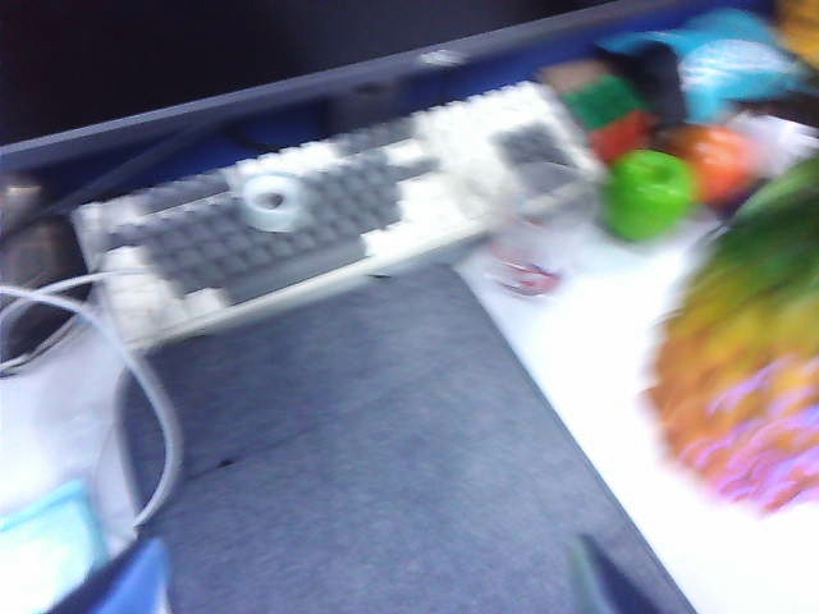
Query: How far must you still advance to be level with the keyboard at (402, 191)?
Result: 16.8 in
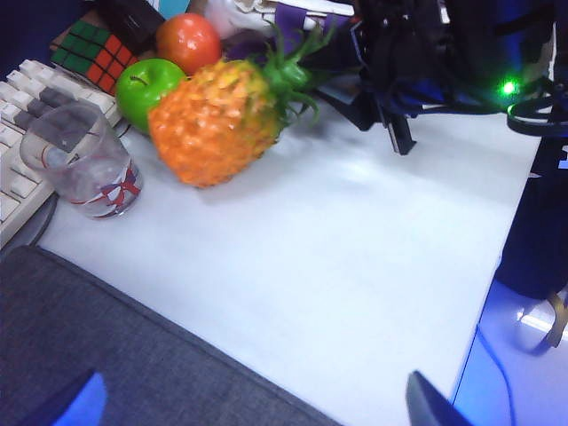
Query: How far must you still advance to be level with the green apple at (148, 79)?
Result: 14.5 in
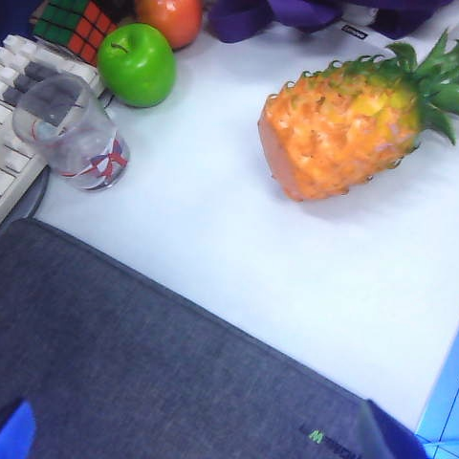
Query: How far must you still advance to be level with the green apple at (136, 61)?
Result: 15.6 in
